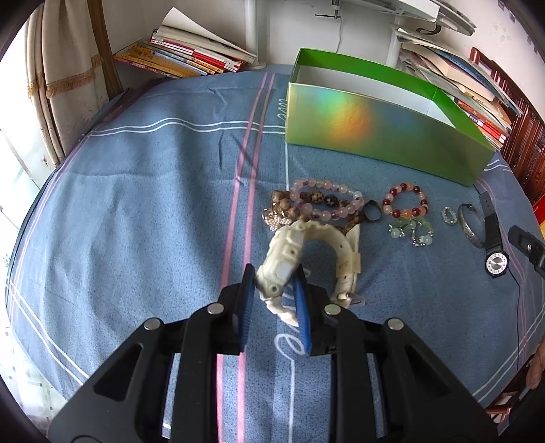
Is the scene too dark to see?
No, the scene is well lit and the objects on the table are easy to see.
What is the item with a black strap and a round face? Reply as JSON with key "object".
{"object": "wristwatch"}
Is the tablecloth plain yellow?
No, the tablecloth is blue with pink and white stripes.
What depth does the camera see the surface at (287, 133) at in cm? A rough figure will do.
21 centimetres.
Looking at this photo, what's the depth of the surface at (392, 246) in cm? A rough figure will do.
15 centimetres.
